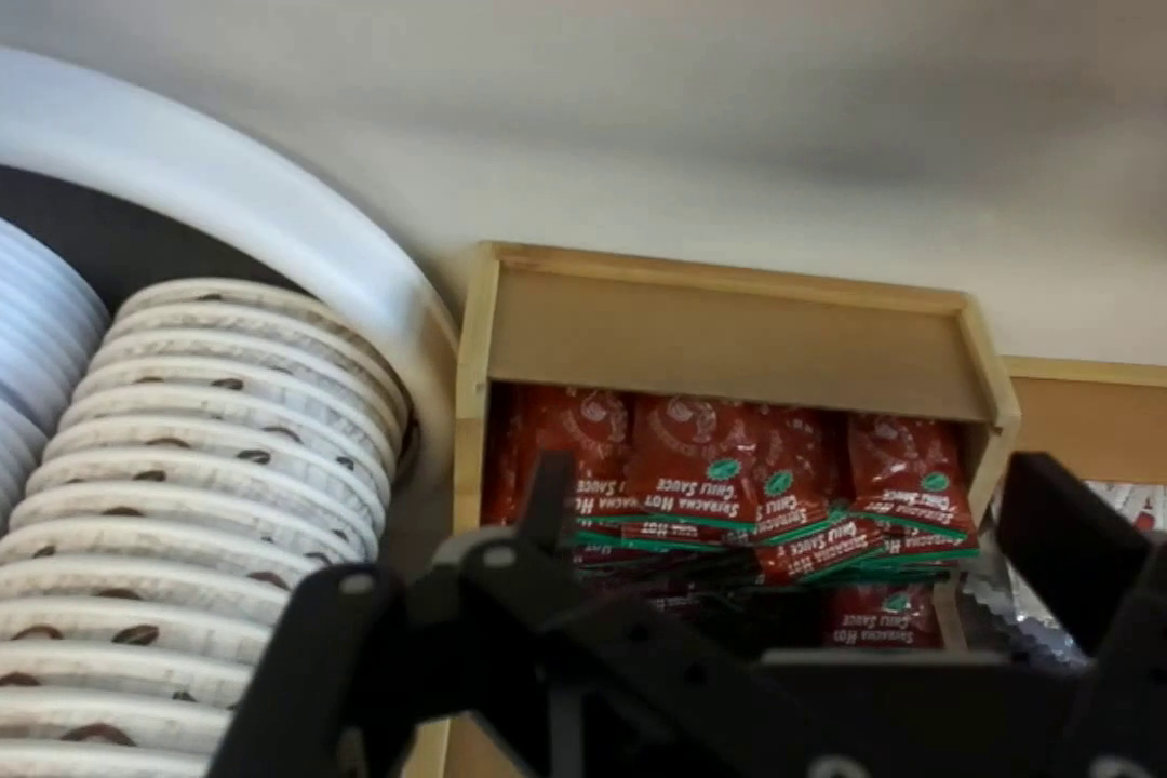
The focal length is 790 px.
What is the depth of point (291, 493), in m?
0.20
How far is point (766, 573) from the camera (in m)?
0.23
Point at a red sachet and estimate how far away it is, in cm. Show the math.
Location: (902, 450)
Endpoints: (908, 524), (915, 419)
Span in pixels = sqrt((915 - 908)**2 + (524 - 419)**2) = 105 px
Actual span ~ 3.3 cm
Distance = focal length * actual span / span in pixels = 790 * 3.3 / 105 = 24.8 cm
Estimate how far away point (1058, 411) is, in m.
0.28
